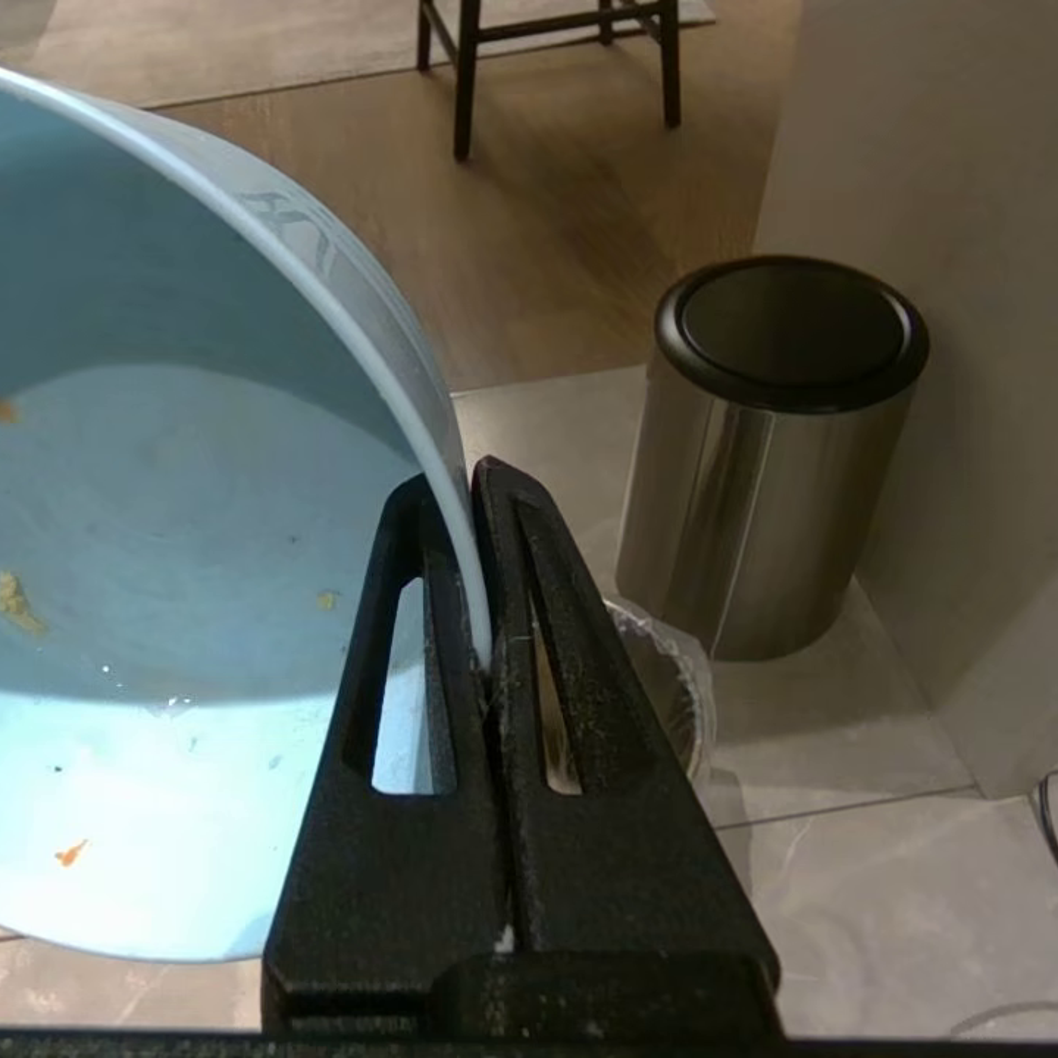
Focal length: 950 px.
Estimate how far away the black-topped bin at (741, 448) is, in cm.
75.6
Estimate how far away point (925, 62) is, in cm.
71.2
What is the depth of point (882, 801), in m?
0.79
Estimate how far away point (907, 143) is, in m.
0.75
